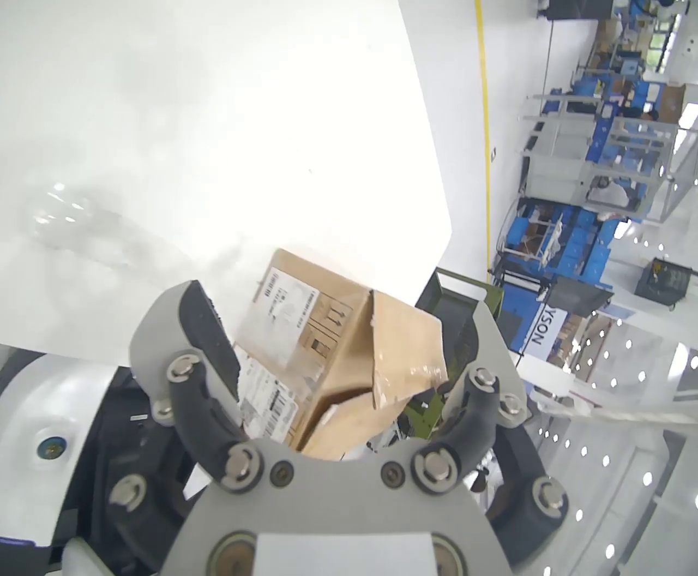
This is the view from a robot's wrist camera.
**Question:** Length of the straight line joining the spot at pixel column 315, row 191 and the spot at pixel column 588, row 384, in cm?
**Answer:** 685 cm

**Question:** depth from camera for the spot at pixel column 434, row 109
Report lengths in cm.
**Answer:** 161 cm

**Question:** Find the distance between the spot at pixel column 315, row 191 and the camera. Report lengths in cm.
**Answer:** 37 cm

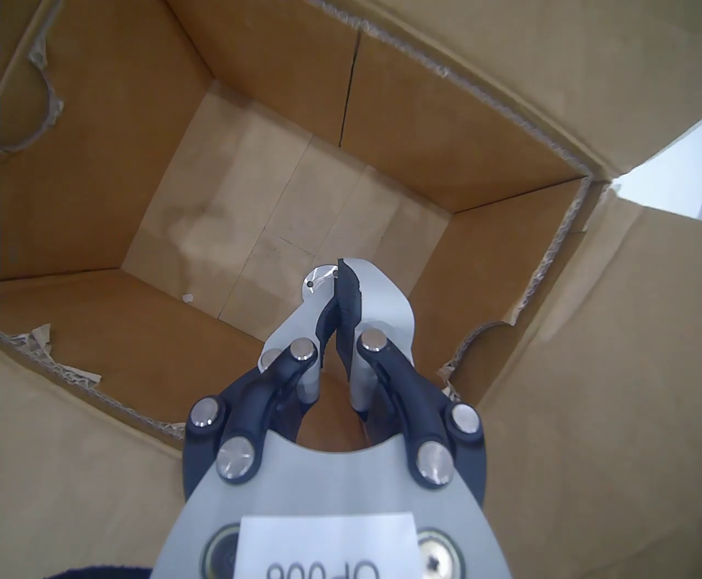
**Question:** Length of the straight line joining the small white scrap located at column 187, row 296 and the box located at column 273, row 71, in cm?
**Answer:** 22 cm

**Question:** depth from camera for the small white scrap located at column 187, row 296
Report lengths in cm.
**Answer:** 27 cm

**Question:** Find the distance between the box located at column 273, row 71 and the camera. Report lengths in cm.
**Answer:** 19 cm

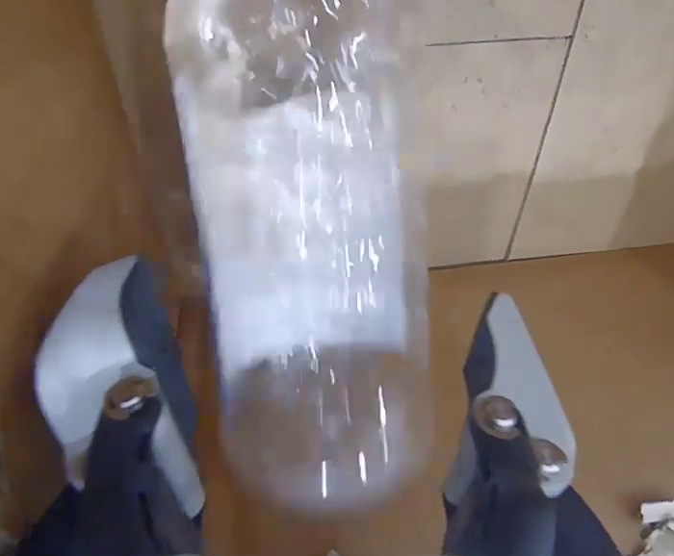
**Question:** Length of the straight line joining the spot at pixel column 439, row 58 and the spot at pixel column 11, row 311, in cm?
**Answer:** 17 cm

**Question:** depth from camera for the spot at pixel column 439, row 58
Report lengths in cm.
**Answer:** 18 cm

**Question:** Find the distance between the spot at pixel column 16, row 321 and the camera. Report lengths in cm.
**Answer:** 9 cm

